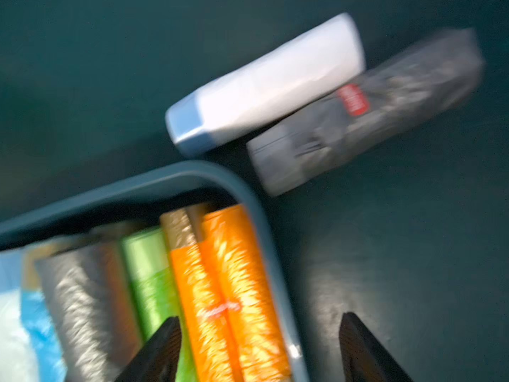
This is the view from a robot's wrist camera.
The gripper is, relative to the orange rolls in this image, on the right.
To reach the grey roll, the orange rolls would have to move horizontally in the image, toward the right.
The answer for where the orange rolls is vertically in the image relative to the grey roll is down.
